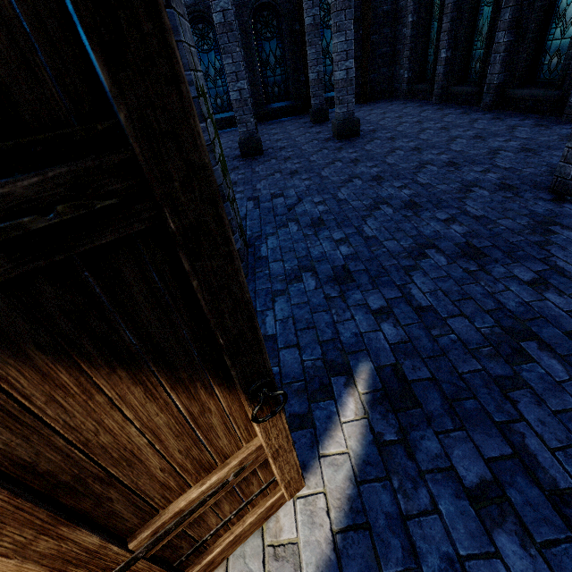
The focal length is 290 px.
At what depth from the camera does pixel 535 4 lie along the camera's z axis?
280 inches

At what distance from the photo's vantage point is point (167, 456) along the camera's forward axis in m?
0.96

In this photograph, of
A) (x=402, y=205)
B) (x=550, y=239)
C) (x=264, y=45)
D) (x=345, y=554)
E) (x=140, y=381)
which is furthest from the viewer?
(x=264, y=45)

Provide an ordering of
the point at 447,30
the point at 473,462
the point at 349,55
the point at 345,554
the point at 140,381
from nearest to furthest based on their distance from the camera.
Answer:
1. the point at 140,381
2. the point at 345,554
3. the point at 473,462
4. the point at 349,55
5. the point at 447,30

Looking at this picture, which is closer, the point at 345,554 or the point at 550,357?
the point at 345,554

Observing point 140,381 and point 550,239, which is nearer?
point 140,381

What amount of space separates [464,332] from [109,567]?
260 centimetres

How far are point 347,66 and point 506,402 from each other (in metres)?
9.14

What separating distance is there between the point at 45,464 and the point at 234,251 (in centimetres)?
72

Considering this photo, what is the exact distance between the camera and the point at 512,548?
1364mm

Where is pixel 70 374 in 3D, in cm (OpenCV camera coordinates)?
(-50, 20, 66)

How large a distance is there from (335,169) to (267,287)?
444cm

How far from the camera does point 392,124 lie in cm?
957

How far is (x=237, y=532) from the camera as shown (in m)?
1.44

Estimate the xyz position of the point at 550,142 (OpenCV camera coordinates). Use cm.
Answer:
(535, -291, 580)

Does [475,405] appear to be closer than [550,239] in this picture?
Yes

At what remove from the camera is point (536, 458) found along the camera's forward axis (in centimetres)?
163

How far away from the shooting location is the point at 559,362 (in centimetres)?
206

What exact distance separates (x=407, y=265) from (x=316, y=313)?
4.11 feet

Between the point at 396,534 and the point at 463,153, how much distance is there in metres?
6.98

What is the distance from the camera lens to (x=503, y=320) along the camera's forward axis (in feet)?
8.00

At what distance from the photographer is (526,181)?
14.8ft

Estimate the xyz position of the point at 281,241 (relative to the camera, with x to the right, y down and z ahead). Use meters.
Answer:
(-0.06, -0.65, 4.18)
